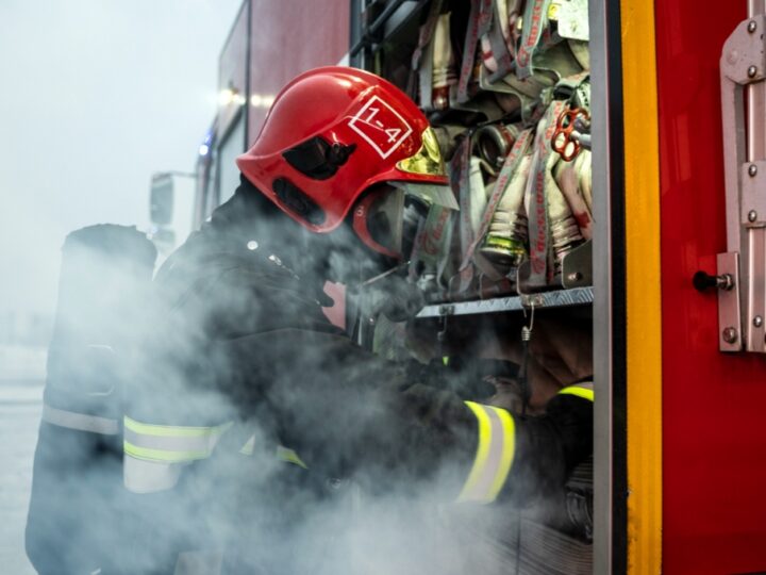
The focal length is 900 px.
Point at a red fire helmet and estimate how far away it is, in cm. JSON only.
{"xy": [338, 145], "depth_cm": 143.6}
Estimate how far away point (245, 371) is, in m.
1.193
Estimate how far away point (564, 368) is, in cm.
155.4
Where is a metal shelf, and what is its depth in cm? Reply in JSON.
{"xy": [513, 302], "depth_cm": 151.9}
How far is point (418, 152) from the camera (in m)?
1.499
